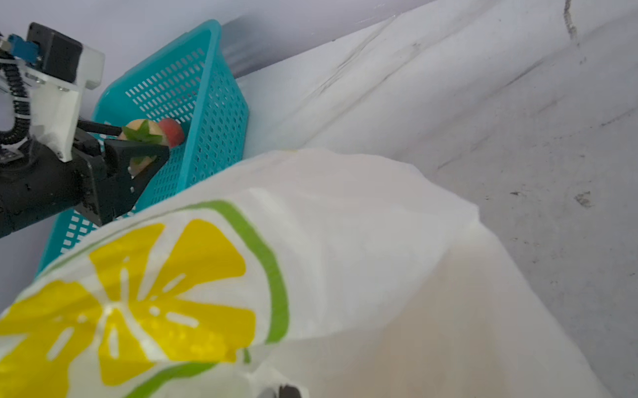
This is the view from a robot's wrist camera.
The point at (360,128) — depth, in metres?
About 0.354 metres.
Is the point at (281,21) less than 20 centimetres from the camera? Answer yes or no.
No.
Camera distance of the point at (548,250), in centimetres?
About 24.3 centimetres.
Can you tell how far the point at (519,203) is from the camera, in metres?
About 0.262 metres.
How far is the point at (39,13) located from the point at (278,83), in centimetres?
About 38.8 centimetres.
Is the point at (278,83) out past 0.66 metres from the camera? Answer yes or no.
No.
